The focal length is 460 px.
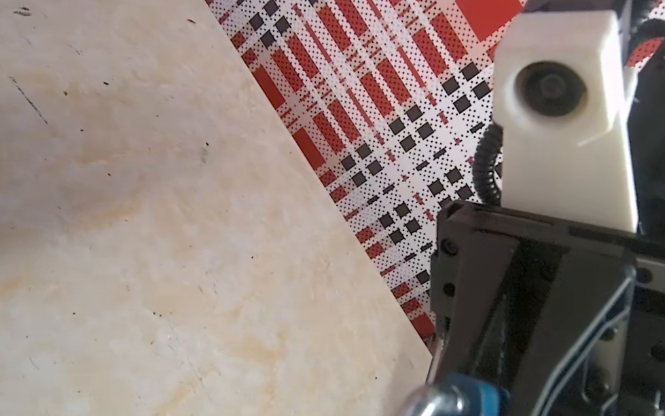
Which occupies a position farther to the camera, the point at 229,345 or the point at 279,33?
the point at 279,33

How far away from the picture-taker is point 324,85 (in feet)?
2.396

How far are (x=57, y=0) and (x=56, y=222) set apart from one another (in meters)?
0.232

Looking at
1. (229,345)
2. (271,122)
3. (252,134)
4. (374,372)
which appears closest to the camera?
(229,345)

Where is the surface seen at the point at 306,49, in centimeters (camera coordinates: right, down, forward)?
(-3.7, -23.4, 72.5)

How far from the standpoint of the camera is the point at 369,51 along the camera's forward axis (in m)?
0.689

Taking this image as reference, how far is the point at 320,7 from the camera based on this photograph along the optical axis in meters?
0.699

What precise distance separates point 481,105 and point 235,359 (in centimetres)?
46.3

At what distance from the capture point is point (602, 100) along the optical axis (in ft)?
0.392

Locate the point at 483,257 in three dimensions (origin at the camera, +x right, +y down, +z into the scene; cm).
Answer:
(5.5, 1.7, 16.1)

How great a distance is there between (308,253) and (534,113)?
1.534ft

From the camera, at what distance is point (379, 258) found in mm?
779

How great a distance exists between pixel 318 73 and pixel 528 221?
0.604m

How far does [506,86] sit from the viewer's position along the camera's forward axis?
0.132m

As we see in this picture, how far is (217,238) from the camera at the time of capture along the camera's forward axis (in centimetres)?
47.8

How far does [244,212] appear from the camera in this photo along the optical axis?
0.531m

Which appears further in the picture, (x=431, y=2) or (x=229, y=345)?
(x=431, y=2)

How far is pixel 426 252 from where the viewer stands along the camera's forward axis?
0.744 meters

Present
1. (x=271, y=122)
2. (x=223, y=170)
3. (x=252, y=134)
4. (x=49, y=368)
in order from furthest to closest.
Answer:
1. (x=271, y=122)
2. (x=252, y=134)
3. (x=223, y=170)
4. (x=49, y=368)

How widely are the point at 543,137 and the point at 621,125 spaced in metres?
0.024

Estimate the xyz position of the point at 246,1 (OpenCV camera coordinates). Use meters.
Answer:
(-0.133, -0.307, 0.740)

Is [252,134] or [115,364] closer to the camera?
[115,364]

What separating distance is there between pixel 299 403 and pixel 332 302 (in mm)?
142
